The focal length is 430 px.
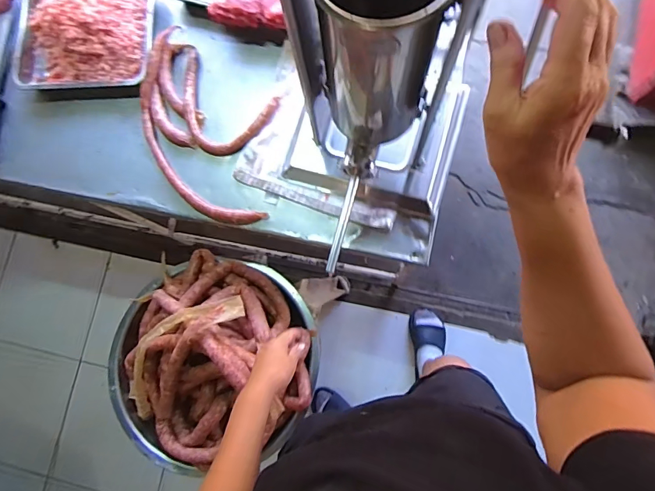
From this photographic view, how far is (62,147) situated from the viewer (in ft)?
2.94

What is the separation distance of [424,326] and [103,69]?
108.2cm

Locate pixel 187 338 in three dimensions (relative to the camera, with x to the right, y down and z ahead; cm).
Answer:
(-26.1, 17.4, 79.8)

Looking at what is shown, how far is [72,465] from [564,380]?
1.63 m

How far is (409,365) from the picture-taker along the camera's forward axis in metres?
1.36

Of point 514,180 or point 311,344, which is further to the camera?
point 311,344

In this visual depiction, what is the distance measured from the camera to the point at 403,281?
144.5 centimetres

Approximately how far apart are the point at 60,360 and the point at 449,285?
52.97 inches

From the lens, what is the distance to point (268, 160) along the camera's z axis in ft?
2.74

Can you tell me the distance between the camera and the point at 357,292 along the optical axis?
4.757 ft

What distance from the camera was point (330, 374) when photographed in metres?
1.36

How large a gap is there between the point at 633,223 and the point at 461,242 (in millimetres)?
558

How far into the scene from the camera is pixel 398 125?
2.268 ft

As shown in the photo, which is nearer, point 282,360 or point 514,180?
point 514,180

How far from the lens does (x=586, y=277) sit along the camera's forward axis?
339 mm

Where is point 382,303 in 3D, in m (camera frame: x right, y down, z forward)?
(0.187, 0.198, 1.444)

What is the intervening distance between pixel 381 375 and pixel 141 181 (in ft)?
3.03

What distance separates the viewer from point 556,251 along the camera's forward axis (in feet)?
1.11

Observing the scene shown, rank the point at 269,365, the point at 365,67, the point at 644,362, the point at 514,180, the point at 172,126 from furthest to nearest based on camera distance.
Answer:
the point at 172,126, the point at 269,365, the point at 365,67, the point at 644,362, the point at 514,180

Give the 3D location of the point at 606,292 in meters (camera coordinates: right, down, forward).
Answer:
(0.225, 0.038, 0.344)

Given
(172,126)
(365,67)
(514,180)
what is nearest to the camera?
(514,180)

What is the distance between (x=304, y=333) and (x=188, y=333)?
0.24 metres
